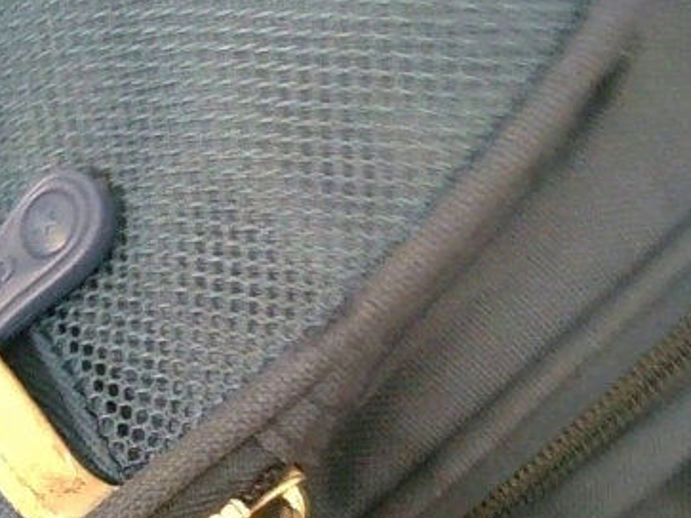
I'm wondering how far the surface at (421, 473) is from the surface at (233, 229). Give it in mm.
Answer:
~43 mm
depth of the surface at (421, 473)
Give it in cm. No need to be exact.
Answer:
~10 cm
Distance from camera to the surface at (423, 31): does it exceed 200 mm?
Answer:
no
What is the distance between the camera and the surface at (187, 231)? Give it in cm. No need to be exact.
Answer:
~9 cm
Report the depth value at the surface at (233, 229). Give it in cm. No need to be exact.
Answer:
~9 cm
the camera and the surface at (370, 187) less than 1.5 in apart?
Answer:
no
